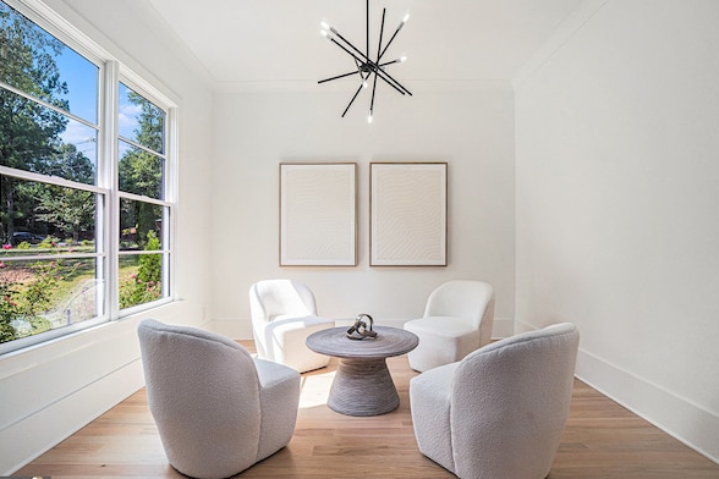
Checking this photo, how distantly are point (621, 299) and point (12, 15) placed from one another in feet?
13.4

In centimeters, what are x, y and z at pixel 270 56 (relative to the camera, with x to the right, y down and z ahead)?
(-90, -186, 398)

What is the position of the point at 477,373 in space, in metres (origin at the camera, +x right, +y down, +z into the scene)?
(0.52, 0.59, 1.69)

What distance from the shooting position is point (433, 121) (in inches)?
182

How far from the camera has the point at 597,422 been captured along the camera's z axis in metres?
2.48

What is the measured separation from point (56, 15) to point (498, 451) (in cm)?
330

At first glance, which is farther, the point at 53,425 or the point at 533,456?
the point at 53,425

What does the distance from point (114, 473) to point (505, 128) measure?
4.71 m

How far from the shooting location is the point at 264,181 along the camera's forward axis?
4.69 m

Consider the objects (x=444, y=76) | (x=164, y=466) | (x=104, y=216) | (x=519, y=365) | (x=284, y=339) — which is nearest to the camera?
(x=519, y=365)

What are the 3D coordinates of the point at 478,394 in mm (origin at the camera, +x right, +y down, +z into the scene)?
(525, 681, 1696)

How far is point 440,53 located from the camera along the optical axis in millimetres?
3839

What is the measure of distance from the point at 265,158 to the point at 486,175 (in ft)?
8.69

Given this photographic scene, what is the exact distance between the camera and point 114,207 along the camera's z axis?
284 centimetres

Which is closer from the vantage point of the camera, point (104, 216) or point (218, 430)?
point (218, 430)

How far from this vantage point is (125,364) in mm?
2942

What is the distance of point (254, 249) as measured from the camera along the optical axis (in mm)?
4665

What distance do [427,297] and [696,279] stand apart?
8.95ft

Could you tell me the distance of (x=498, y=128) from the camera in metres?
4.62

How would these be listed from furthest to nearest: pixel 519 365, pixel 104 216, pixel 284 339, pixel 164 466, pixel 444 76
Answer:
pixel 444 76
pixel 284 339
pixel 104 216
pixel 164 466
pixel 519 365

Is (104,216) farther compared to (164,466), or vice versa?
(104,216)

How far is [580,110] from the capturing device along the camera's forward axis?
127 inches

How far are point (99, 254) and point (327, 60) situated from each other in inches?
109
